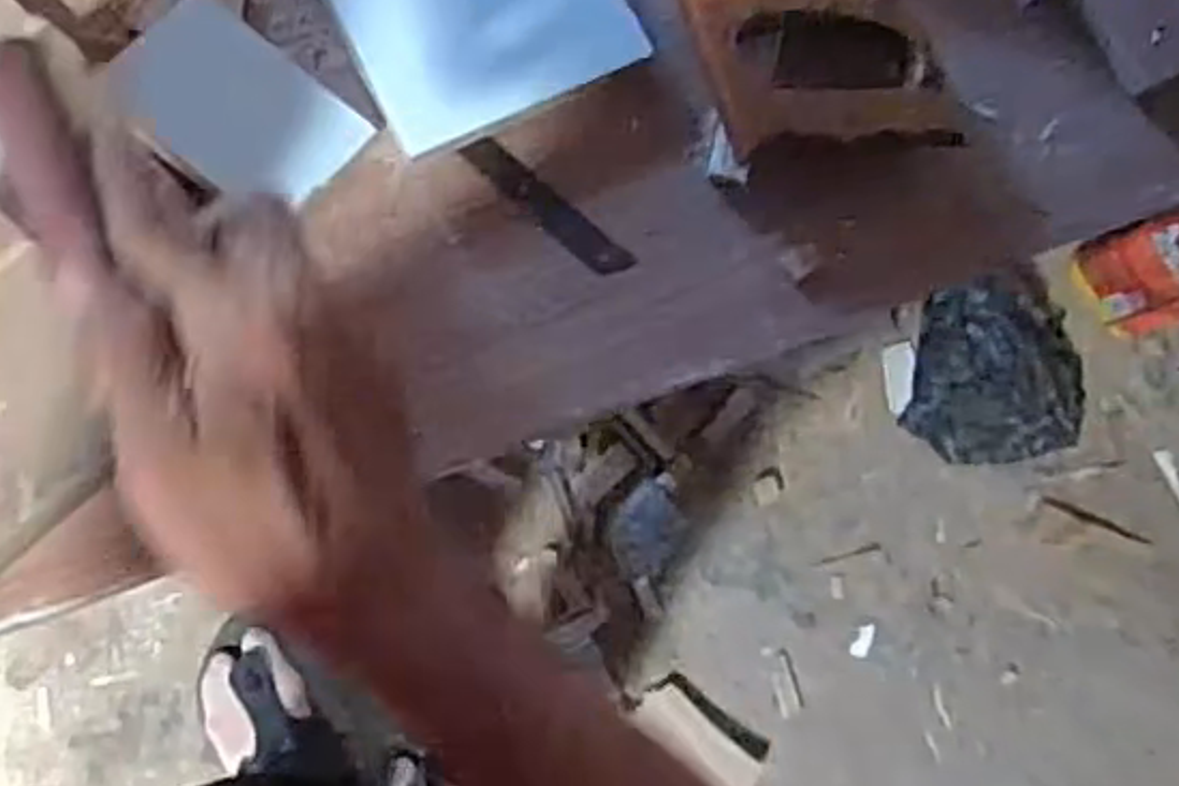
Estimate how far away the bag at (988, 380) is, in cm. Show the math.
Opposite edges: (988, 274), (987, 467)
Real size ≈ 19.9 cm
Size in pixels = √((988 − 987)² + (467 − 274)²) = 193 px
Focal length ≈ 1260 px
Distance = focal length × real size / size in pixels = 1260 × 19.9 / 193 = 129.9 cm
